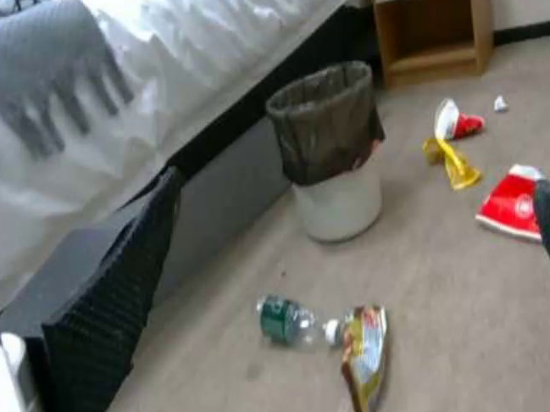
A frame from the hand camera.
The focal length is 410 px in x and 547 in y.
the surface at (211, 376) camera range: 772 mm
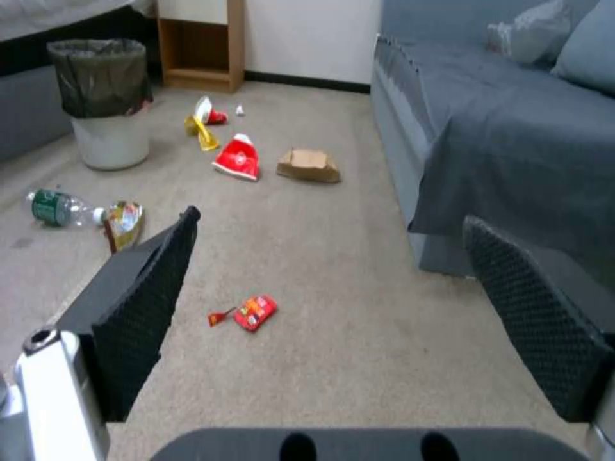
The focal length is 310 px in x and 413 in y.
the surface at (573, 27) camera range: 962 mm
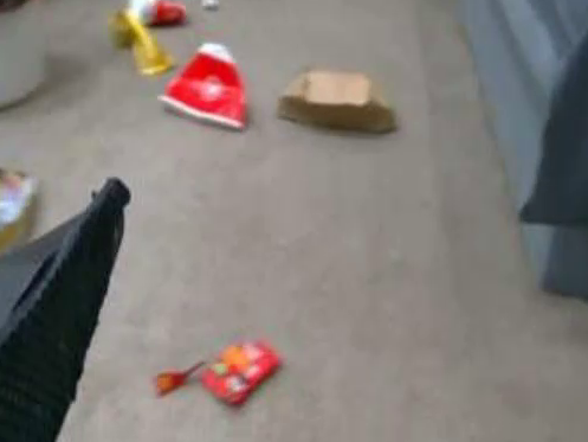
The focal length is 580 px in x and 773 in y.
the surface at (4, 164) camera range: 897 mm
